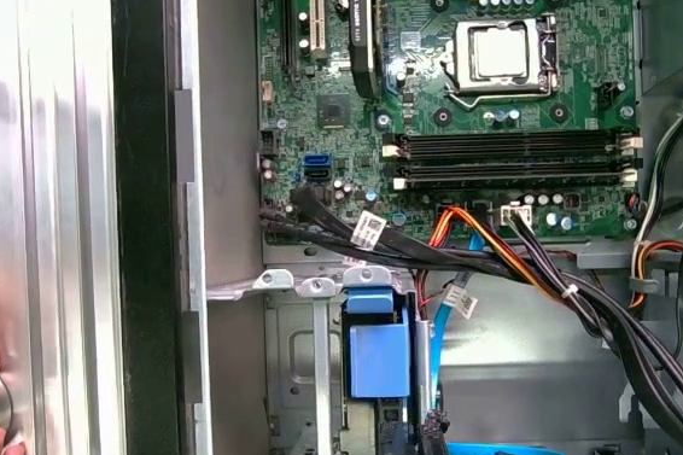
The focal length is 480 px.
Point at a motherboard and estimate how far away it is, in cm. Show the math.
Location: (428, 86)
Opposite edges: (260, 99), (635, 99)
Size in the image = 635 − 260 = 375 px
Real size ≈ 24.4 cm
Distance = focal length × real size ÷ size in the image = 480 × 24.4 ÷ 375 = 31.2 cm
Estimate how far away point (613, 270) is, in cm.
31.9
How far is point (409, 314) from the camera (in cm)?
18.4
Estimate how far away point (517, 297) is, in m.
0.328
